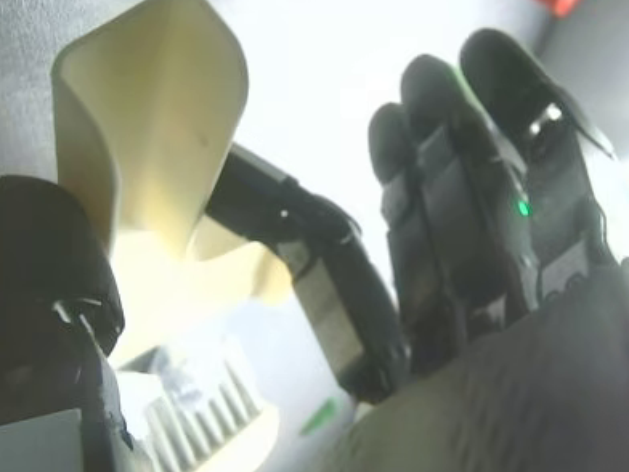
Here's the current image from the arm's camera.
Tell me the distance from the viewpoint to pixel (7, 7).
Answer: Estimated at 14.6 centimeters.
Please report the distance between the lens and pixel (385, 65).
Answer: Roughly 26.9 centimeters.
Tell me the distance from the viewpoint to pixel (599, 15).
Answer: Somewhere near 34.7 centimeters.
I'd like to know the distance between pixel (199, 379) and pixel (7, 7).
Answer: It comes to 17.7 centimeters.
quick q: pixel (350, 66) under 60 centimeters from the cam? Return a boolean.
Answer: true
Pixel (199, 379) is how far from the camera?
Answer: About 27.0 centimeters from the camera.
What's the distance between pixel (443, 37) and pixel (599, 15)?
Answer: They're about 14.6 centimeters apart.
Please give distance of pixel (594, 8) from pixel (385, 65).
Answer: Straight line: 19.1 centimeters.
